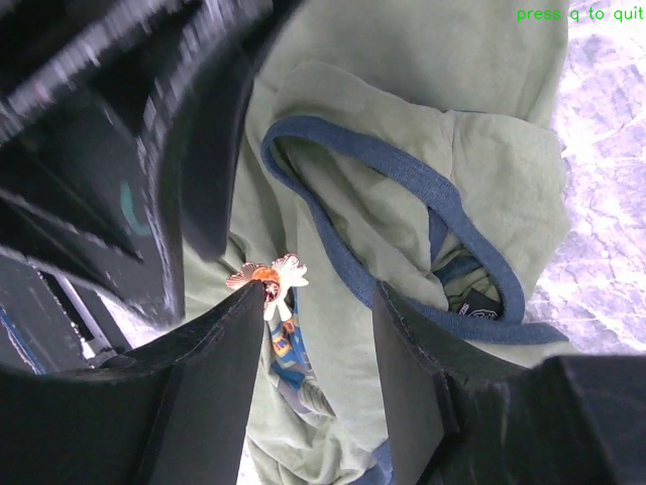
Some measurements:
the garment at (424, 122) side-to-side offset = right: 5.4 centimetres
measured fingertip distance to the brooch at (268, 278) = 1.8 centimetres
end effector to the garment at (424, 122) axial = 10.1 centimetres
